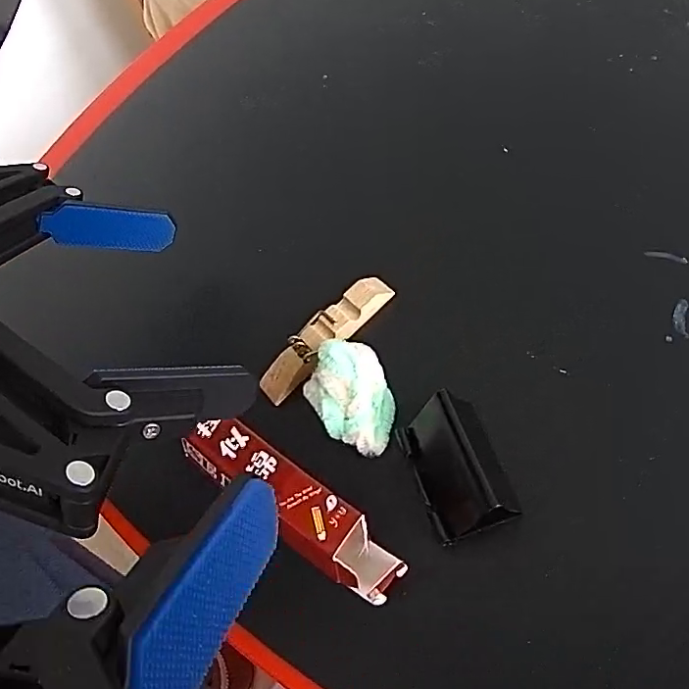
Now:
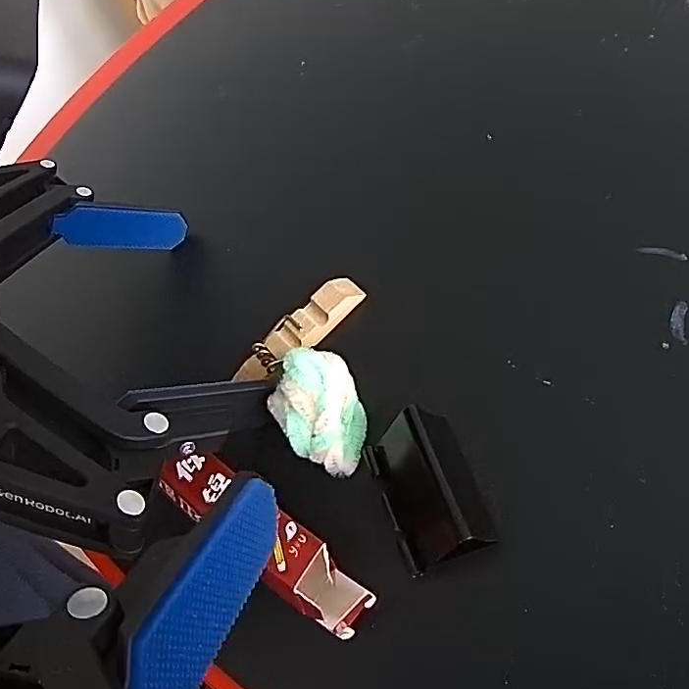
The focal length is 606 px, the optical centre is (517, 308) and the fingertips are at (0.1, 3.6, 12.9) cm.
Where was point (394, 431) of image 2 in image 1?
[425, 414]
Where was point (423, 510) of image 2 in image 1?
[451, 486]
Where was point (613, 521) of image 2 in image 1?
[626, 496]
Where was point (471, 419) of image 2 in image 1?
[496, 404]
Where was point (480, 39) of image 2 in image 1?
[493, 57]
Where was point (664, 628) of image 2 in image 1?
[676, 596]
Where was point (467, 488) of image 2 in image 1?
[493, 466]
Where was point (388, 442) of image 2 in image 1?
[418, 424]
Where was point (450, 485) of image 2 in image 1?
[479, 462]
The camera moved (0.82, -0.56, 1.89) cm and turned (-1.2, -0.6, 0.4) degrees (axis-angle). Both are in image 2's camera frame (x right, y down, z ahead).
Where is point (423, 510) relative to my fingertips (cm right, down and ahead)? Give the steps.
Match in image 1: (451, 486)
Lens distortion: too large to triangulate
Depth by eye ≈ 14.7 cm
Right of the camera ≈ -2.4 cm
Down from the camera ≈ 5.1 cm
Offset = (right, down, depth) - fingertips = (-2.4, 5.1, 14.7) - (0.1, 3.6, 12.9) = (-2.5, 1.5, 1.8) cm
Between the fingers? no
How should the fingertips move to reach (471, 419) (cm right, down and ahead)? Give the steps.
Match in image 1: (496, 404)
Lens distortion: small
With the camera's turn undone = (496, 404) rotated by (1.2, 0.6, -0.4) degrees = (503, 391)
Shift in x = 503 - 471 = 32 px
Pixels from centre = 503 - 517 = -14 px
Depth = (focal length × move right - pixels from centre × move ahead) / shift = (606 × 0.82 - (-14) × 1.89) / 32 = (496.92 - (-26.46)) / 32 = 523.38 / 32 = 16.4 cm
Right of the camera = (x - centre x) × depth / focal length = (471 - 517) × 16.4 / 606 = -1.2 cm
Down from the camera = (y - centre y) × depth / focal length = (419 - 308) × 16.4 / 606 = 3.0 cm
Offset = (right, down, depth) - fingertips = (-1.2, 3.0, 16.4) - (0.1, 3.6, 12.9) = (-1.3, -0.6, 3.5) cm
Between the fingers? no
